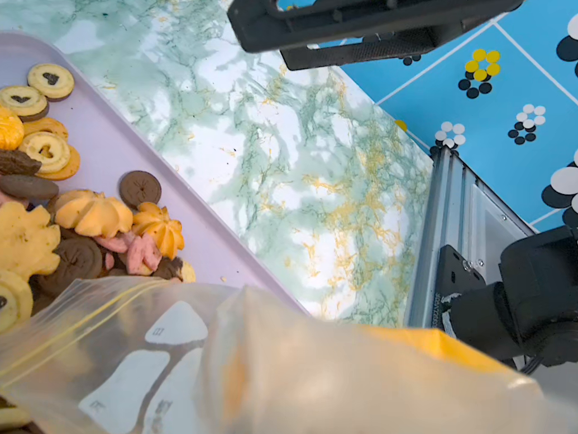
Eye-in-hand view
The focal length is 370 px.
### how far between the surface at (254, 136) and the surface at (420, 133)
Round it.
38 centimetres

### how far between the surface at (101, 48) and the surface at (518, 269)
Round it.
43 centimetres

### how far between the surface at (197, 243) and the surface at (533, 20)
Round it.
54 centimetres

